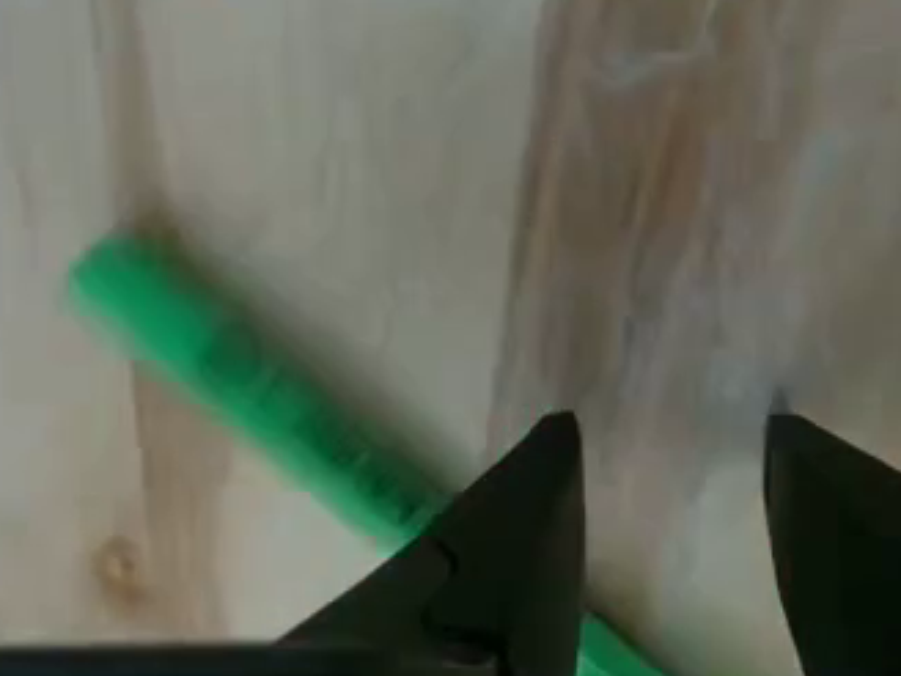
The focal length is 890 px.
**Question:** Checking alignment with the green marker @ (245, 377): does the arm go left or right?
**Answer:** Left.

